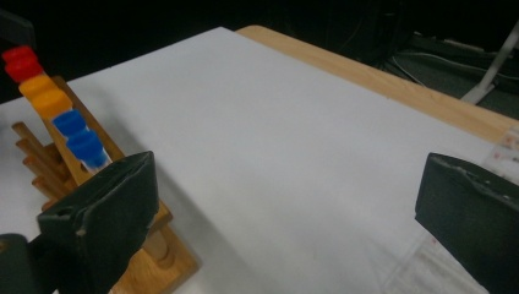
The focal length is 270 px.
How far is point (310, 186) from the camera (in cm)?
26.9
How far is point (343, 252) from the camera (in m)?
0.219
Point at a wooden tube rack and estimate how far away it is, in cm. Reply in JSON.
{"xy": [163, 265], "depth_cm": 19.9}
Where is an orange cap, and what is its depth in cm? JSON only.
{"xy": [50, 103], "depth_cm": 17.6}
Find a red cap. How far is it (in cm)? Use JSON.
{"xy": [22, 69], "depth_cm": 20.0}
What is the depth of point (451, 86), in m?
1.483
